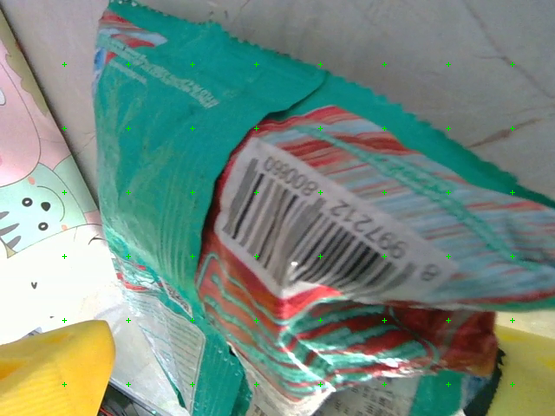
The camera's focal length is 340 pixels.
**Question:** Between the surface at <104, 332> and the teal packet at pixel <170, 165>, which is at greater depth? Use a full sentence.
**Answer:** Of the surface at <104, 332> and the teal packet at pixel <170, 165>, the camera is farther from the surface at <104, 332>.

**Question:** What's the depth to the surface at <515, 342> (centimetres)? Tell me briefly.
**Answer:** The depth of the surface at <515, 342> is 7.4 centimeters.

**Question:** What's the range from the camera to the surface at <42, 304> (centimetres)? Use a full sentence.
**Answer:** From the lens, the surface at <42, 304> is about 15.7 centimeters away.

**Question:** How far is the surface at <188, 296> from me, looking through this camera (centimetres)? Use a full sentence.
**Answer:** In this image, the depth of the surface at <188, 296> is roughly 7.3 centimeters.

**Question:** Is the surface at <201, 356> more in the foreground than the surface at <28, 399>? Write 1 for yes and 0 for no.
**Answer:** 0

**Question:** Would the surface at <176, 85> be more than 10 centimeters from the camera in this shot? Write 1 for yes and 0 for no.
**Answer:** 0

